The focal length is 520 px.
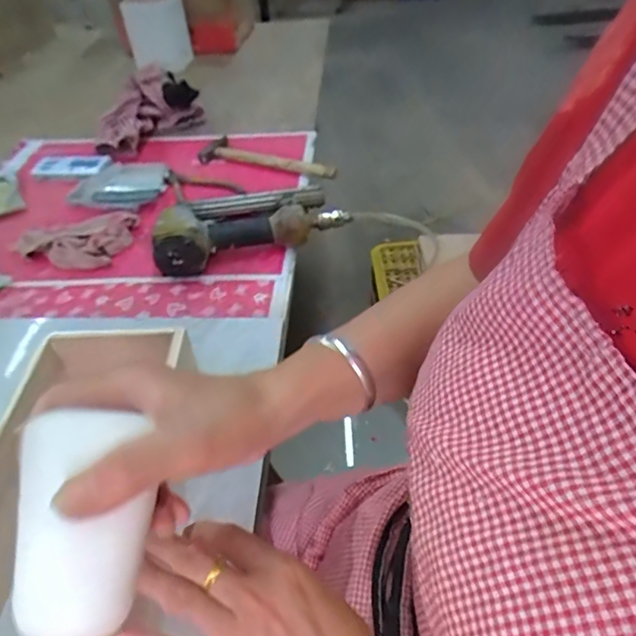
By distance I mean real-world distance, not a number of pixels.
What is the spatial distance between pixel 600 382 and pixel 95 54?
69.64 inches

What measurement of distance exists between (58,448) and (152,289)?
430mm

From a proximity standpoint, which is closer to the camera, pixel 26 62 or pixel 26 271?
pixel 26 271

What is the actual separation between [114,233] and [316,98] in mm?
601

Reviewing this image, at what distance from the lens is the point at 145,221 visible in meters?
0.766

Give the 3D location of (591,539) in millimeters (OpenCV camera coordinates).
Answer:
(86, 70, 164)

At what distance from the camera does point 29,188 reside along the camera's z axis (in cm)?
85.4

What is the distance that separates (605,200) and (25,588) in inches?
11.46

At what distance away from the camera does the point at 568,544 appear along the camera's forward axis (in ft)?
0.554

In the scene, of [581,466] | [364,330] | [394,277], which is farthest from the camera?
[394,277]

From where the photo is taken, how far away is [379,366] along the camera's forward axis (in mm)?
343

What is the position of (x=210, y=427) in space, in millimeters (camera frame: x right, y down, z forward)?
(-54, 55, 258)

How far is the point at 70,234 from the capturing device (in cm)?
71.8

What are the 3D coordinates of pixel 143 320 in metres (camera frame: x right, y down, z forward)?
(-0.202, 0.003, 0.600)

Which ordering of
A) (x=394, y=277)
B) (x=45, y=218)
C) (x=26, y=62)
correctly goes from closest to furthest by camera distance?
1. (x=45, y=218)
2. (x=394, y=277)
3. (x=26, y=62)

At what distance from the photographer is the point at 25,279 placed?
0.688 m

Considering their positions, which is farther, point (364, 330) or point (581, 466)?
point (364, 330)

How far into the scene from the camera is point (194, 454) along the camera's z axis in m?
0.249

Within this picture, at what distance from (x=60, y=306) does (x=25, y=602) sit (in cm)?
47.7

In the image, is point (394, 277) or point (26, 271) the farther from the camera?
point (394, 277)

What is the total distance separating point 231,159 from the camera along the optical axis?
2.945ft

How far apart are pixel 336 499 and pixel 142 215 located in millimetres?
507

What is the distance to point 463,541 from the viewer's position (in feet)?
0.665
